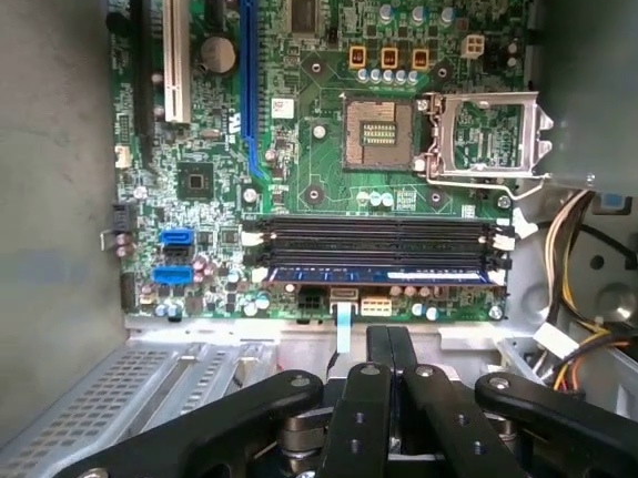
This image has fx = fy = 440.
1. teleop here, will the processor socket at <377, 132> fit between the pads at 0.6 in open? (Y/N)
N
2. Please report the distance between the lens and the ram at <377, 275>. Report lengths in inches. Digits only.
10.3
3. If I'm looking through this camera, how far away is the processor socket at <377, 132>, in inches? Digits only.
10.4
